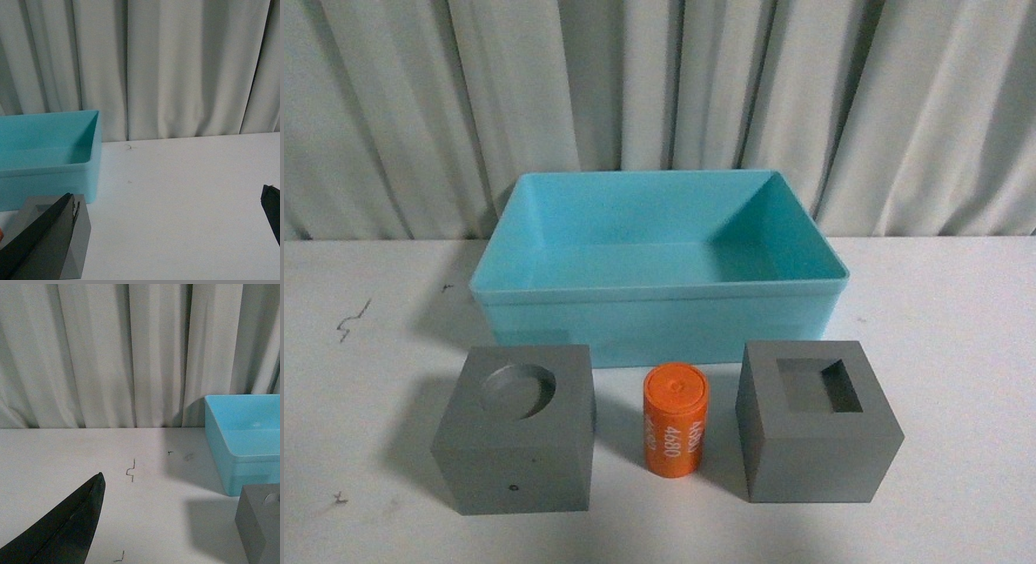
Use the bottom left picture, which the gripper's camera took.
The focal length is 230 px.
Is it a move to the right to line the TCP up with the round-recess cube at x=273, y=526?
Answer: yes
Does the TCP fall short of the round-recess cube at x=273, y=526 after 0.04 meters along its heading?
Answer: yes
